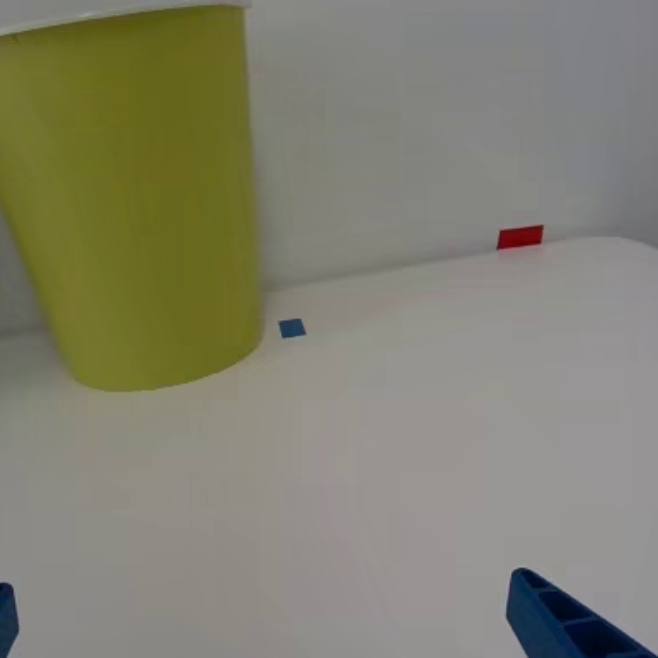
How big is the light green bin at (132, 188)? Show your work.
Physical size ~ 22.9 cm
Edge pixels: (86, 16), (177, 384)
Size in the image = sqrt((177 - 86)**2 + (384 - 16)**2) = 379 px
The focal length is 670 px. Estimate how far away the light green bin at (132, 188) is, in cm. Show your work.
Distance = focal length * physical size / size in the image = 670 * 22.9 / 379 = 40.5 cm
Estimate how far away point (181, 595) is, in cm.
28.3
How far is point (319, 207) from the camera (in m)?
0.605
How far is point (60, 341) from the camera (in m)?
0.491
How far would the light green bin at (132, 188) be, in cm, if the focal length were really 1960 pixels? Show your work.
Distance = focal length * physical size / size in the image = 1960 * 22.9 / 379 = 118.4 cm
